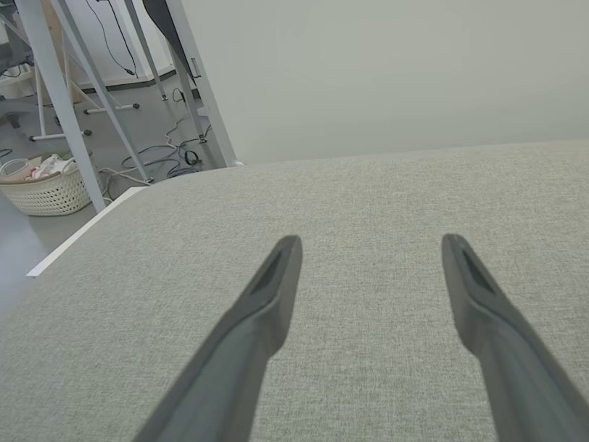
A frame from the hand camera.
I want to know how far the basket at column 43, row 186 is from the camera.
about 1.385 meters
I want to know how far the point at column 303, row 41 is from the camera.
about 0.616 meters
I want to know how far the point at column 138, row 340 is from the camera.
about 0.269 meters
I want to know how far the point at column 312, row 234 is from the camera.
about 0.315 meters
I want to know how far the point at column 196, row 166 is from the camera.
about 1.586 meters
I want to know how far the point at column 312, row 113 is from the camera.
about 0.695 meters
